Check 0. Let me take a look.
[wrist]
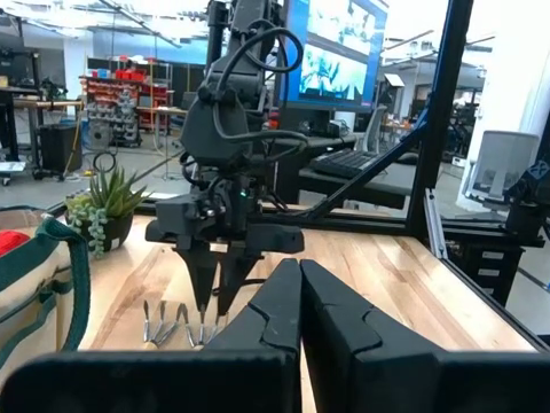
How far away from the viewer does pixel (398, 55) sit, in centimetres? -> 389.7 centimetres
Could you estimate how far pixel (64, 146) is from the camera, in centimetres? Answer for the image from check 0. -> 350.9 centimetres
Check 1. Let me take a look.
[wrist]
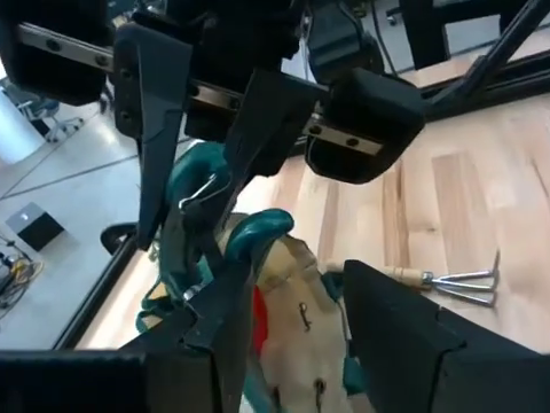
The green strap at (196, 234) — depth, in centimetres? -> 12.6 centimetres
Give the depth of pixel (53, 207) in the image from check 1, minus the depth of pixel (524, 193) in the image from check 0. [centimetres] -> 260.7 centimetres
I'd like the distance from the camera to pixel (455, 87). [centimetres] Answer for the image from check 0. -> 69.9 centimetres
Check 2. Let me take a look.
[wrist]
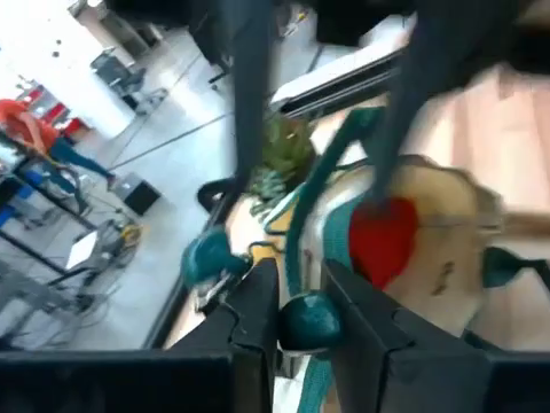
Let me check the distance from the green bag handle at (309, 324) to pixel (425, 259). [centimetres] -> 8.0 centimetres
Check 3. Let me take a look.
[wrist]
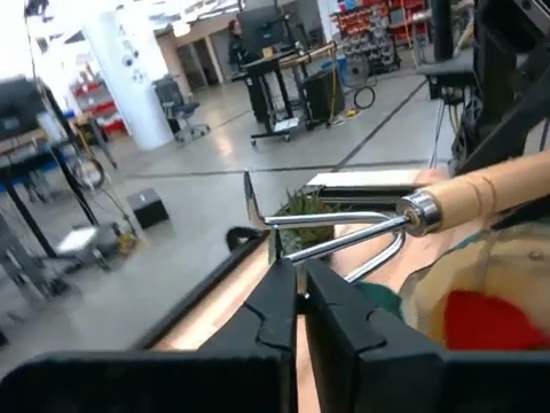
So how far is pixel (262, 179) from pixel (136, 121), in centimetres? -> 287.3 centimetres
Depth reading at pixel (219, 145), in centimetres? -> 503.4 centimetres
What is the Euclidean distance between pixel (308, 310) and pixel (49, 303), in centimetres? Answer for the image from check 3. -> 305.2 centimetres
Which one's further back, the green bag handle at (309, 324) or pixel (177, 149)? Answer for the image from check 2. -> pixel (177, 149)
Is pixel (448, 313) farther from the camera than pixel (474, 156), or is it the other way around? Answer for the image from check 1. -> pixel (474, 156)
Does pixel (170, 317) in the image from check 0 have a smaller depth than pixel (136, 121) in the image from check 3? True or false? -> true
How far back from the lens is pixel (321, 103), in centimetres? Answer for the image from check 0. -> 111.2 centimetres
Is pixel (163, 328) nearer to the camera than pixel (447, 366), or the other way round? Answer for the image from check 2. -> pixel (447, 366)
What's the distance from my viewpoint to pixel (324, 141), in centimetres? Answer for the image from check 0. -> 103.5 centimetres
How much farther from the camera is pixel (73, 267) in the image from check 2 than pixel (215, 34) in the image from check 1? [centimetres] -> 269.6 centimetres
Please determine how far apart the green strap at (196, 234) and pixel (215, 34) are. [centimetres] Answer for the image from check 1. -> 9.0 centimetres
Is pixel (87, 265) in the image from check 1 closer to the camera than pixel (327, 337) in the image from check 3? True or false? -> false
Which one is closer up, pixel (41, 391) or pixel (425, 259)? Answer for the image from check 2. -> pixel (41, 391)
